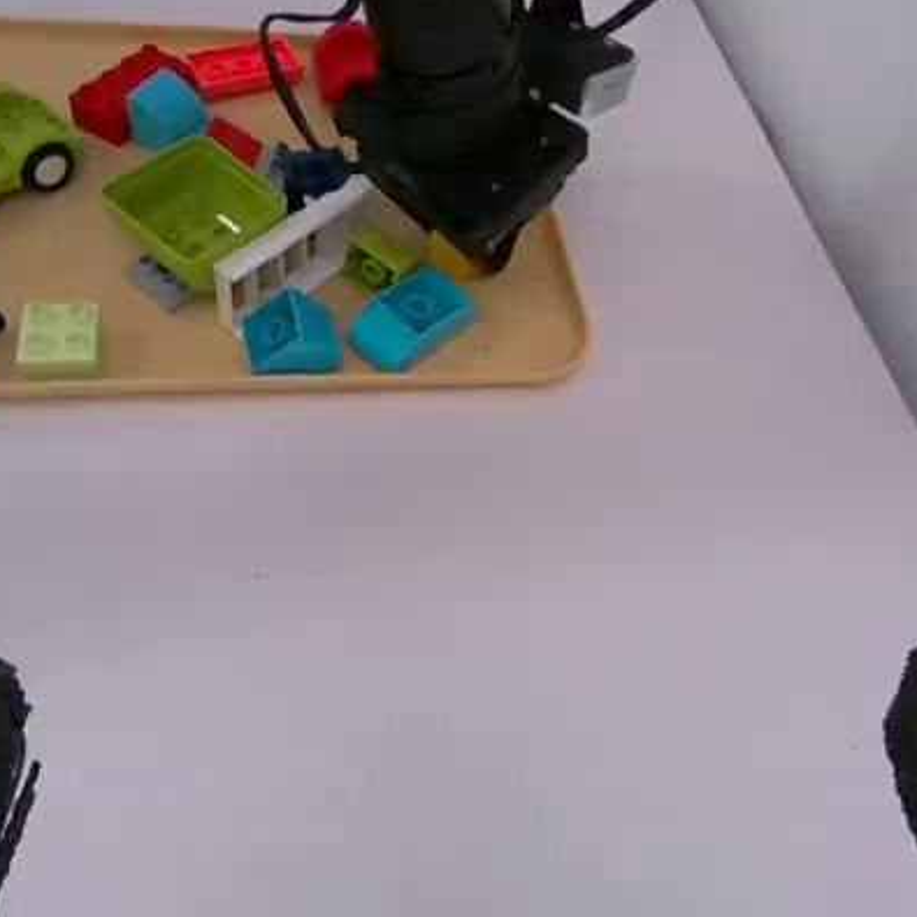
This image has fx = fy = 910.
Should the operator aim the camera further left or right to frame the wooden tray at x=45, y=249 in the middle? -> Left.
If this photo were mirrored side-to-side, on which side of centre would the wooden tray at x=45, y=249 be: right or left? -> Right.
